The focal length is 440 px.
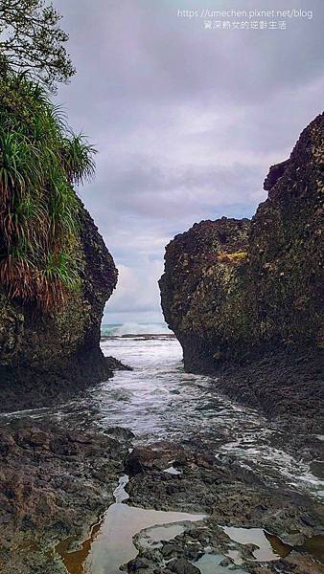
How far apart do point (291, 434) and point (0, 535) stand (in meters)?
3.94

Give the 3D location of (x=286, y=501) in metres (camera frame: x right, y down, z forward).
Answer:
(0.99, 1.71, 3.48)

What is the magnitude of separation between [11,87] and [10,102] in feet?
1.23

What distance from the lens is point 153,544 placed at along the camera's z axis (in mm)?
2846

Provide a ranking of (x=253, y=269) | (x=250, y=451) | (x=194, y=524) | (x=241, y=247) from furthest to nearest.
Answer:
(x=241, y=247) > (x=253, y=269) > (x=250, y=451) > (x=194, y=524)

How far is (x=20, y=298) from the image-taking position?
7422 mm

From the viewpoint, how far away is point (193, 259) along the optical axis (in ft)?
47.9

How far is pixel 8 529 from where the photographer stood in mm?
2988

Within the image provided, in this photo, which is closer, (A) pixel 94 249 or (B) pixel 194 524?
(B) pixel 194 524

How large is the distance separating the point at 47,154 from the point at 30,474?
5.29 meters

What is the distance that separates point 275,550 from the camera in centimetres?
279

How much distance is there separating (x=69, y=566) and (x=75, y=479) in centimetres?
129

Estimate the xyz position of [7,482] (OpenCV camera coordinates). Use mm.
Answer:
(-1247, 1579, 3521)

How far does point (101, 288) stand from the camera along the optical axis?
11781mm

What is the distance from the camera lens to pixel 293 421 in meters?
6.18

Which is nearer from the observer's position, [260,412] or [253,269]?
[260,412]

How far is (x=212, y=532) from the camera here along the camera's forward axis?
117 inches

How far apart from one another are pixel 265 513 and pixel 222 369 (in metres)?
7.67

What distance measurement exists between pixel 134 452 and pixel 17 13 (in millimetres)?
6788

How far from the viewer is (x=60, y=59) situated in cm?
752

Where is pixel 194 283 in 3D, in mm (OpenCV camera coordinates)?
(1035, -108, 14086)

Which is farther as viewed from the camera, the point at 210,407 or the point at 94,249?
the point at 94,249

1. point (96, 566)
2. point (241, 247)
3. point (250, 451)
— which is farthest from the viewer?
point (241, 247)
